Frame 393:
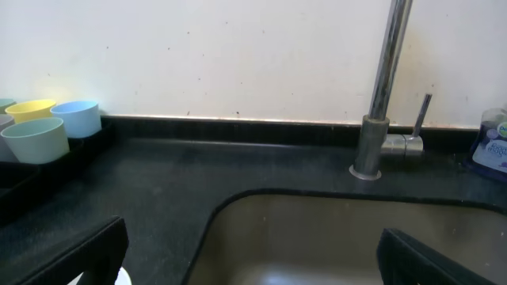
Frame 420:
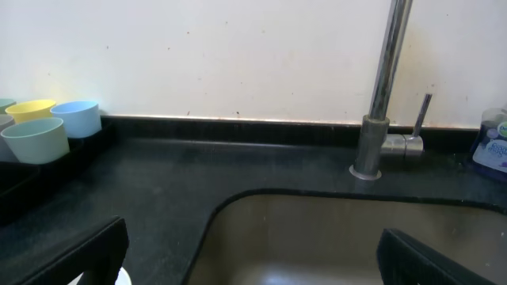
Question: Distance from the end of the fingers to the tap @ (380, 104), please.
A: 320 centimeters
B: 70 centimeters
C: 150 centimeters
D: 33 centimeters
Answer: D

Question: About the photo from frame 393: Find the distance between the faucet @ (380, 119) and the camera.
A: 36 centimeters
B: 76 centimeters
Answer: A

